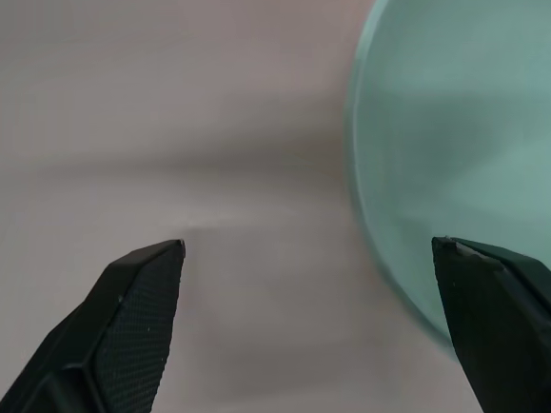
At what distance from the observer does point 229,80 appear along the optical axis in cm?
13.2

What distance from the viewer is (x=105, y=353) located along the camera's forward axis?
0.061m

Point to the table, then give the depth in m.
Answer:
[165,125], 0.127 m

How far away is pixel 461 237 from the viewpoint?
12.5cm

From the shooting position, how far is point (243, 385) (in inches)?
4.31

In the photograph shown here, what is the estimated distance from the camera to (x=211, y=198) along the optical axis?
12.6 centimetres

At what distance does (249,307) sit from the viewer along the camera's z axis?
120mm

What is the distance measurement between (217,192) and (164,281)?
0.150 ft

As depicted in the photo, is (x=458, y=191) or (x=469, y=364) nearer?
(x=469, y=364)

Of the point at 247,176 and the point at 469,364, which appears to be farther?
the point at 247,176

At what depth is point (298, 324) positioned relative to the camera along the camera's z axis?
12.2 cm

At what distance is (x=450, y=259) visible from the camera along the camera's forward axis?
0.090 metres

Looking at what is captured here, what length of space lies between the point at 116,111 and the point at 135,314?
0.080 meters

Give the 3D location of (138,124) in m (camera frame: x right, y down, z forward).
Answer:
(-0.046, -0.028, 0.126)

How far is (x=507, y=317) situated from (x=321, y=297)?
6.4cm

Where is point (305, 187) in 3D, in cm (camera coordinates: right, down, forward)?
(1.0, -0.6, 13.1)

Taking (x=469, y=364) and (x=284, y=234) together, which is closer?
(x=469, y=364)
